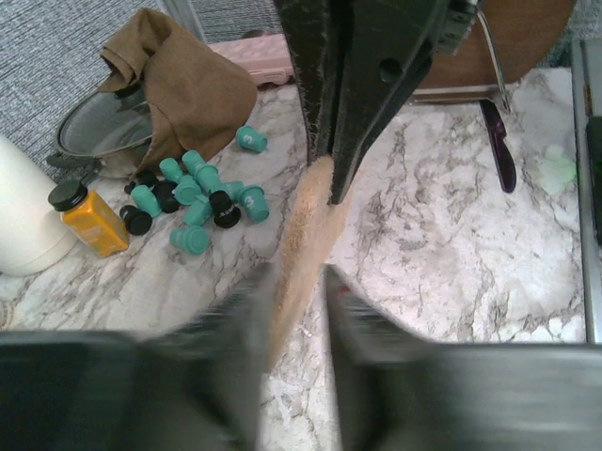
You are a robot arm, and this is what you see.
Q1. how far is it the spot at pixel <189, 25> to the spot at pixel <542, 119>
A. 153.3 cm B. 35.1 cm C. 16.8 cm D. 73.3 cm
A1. D

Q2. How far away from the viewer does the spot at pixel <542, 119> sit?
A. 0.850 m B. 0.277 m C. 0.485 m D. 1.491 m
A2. C

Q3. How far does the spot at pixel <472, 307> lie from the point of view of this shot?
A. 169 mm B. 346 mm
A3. B

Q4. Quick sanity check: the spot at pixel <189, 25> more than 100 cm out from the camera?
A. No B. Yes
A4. A

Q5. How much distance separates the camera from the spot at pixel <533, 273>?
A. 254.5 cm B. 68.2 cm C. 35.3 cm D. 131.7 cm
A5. C

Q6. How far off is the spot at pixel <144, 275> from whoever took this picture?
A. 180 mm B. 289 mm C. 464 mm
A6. C

